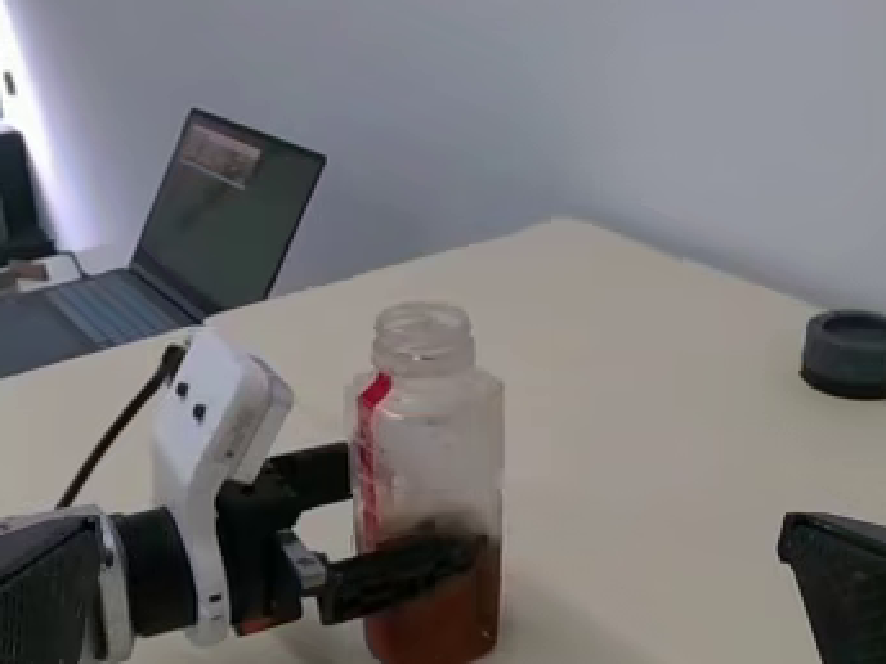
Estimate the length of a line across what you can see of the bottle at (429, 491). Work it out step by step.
True size ≈ 5.7 cm
Edge pixels: (354, 491), (500, 491)
Size in pixels = 500 - 354 = 146 px
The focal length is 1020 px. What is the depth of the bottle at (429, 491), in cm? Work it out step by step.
Depth = focal length * true size / size in pixels = 1020 * 5.7 / 146 = 39.8 cm
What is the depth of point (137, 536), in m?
0.356
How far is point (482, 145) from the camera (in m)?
0.921
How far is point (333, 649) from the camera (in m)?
0.450
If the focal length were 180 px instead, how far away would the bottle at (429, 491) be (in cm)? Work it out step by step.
Depth = focal length * true size / size in pixels = 180 * 5.7 / 146 = 7.0 cm
